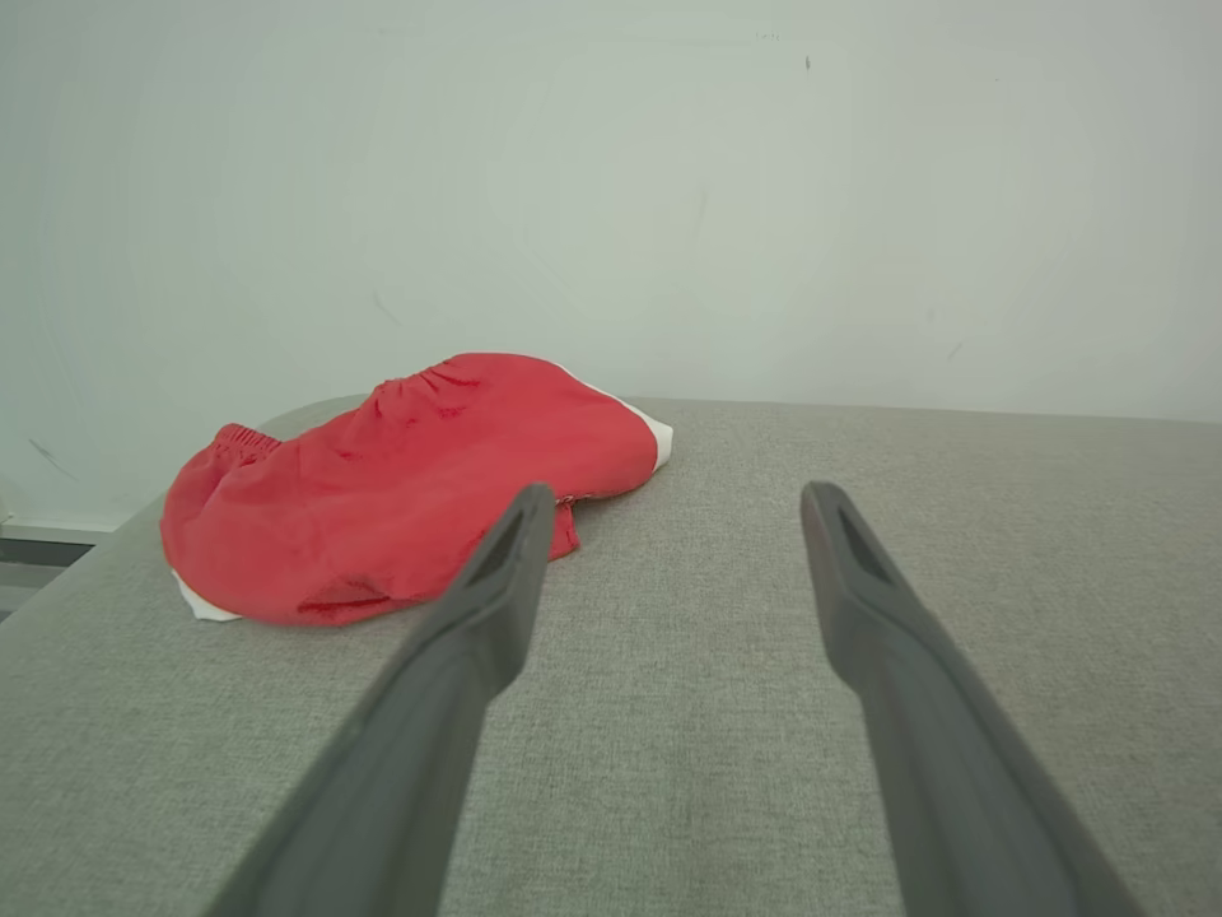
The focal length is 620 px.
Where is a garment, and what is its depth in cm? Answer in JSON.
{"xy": [327, 524], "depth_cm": 27.0}
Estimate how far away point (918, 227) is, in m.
0.580
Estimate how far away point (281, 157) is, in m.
0.564
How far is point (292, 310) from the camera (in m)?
0.631
